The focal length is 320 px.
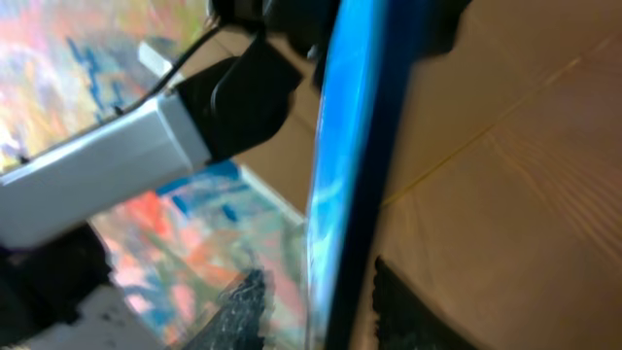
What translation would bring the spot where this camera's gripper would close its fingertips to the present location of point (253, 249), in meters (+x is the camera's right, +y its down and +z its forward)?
(-0.169, 0.198, 0.875)

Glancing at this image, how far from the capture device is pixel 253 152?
82.3 cm

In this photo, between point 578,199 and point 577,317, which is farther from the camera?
point 578,199

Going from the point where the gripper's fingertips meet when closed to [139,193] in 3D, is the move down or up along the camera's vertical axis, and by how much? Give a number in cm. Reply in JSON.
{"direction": "up", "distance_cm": 2.0}

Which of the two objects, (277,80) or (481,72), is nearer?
(277,80)

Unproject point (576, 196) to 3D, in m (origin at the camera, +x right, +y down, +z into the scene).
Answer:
(0.332, 0.029, 0.385)

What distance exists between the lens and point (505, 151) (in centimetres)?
56.1

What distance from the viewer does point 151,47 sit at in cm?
76.2

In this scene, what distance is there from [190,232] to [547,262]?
0.907m

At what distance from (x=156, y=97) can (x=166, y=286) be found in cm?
109.7

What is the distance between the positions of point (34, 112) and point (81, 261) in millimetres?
885

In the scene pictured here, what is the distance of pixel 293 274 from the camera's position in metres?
0.976

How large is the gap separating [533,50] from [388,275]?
27.88 inches

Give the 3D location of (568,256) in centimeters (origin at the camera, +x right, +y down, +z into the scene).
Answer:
(28.4, 9.0, 34.0)

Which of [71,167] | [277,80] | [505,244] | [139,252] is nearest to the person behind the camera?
[277,80]

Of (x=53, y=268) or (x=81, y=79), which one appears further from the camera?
(x=81, y=79)

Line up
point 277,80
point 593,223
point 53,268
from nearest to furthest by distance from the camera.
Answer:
point 277,80, point 53,268, point 593,223

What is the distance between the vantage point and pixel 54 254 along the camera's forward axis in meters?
0.269

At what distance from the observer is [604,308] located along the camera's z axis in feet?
0.930

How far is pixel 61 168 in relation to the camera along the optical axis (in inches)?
8.32

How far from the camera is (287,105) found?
19.7 centimetres

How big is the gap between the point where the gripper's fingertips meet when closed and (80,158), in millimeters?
195

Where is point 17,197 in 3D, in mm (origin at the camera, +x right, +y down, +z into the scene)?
(-202, 17, 218)

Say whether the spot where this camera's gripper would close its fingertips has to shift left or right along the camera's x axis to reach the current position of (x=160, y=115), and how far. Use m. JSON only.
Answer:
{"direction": "left", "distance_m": 0.092}

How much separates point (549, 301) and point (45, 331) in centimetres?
46.7

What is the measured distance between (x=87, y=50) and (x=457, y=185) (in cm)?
93.7

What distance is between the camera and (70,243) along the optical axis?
11.10 inches
